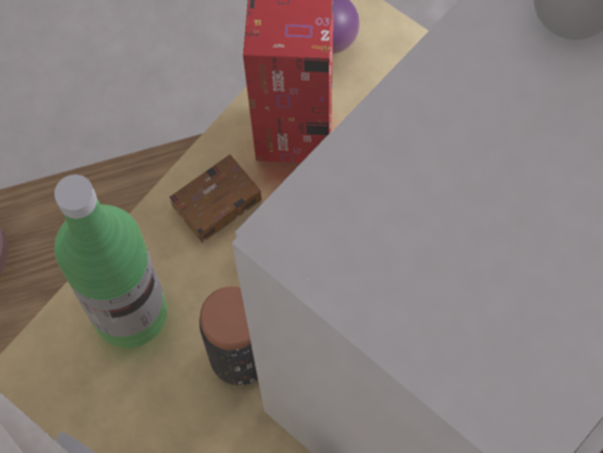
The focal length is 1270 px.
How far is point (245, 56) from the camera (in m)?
1.119
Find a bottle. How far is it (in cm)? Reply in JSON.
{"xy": [108, 266], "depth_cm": 106.7}
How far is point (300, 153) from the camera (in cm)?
130.1
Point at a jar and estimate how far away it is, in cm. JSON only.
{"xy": [228, 336], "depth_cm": 111.6}
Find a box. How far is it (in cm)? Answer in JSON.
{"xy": [216, 198], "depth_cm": 128.2}
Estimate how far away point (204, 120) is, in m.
2.249
